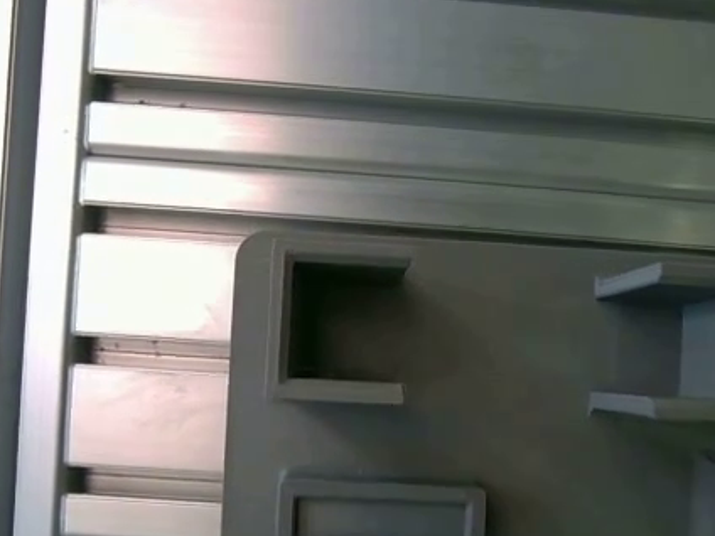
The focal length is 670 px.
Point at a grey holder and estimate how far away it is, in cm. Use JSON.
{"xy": [700, 331], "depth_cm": 19.3}
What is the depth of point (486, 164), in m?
0.21
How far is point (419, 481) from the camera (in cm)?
19.9
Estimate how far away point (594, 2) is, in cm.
20.8
